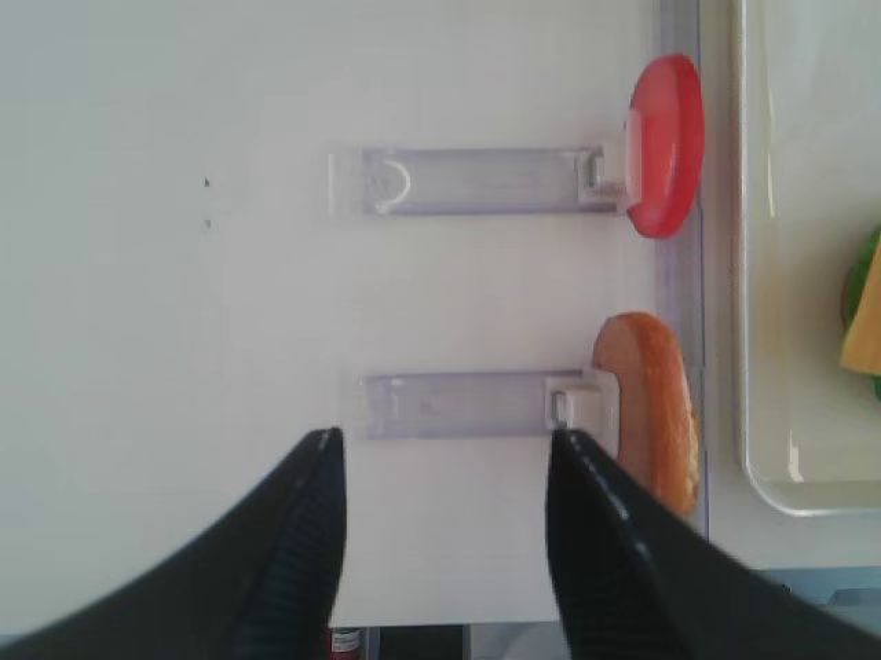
> To center the gripper on the tray near (808,413), go left or right?
Right, as far as I can tell.
> Still short of the tray near (808,413) after the jaws advance 86 mm straight ahead?
yep
